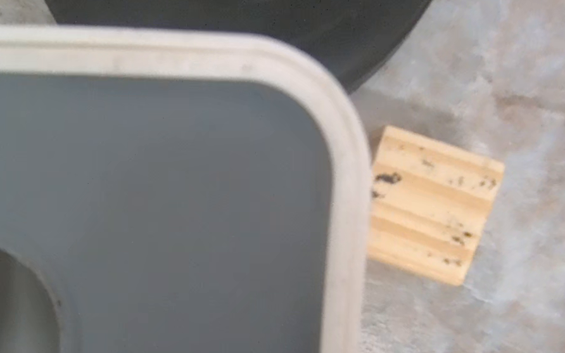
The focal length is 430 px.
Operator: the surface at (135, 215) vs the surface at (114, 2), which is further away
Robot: the surface at (114, 2)
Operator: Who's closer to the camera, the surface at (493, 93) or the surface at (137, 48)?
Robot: the surface at (137, 48)
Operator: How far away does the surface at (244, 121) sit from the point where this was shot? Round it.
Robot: ~6 centimetres
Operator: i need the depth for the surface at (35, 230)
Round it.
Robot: ~6 centimetres
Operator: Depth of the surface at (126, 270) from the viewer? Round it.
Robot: ~6 centimetres
